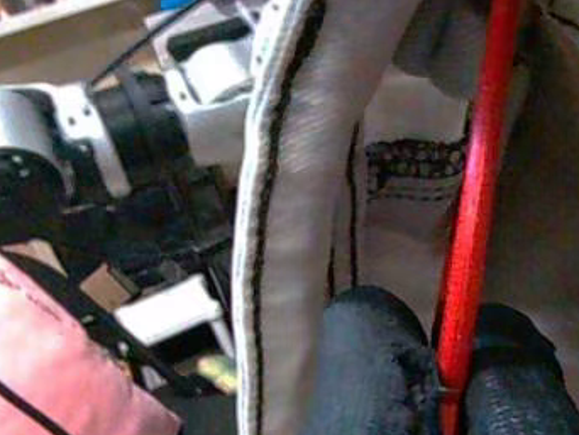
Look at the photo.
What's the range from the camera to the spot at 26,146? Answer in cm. 34.8 cm
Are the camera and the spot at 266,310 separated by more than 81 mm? Yes
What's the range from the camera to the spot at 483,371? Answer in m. 0.070 m
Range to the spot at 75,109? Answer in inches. 14.8 in
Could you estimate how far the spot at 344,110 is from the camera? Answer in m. 0.096 m
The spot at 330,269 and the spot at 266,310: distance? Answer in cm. 1.3 cm
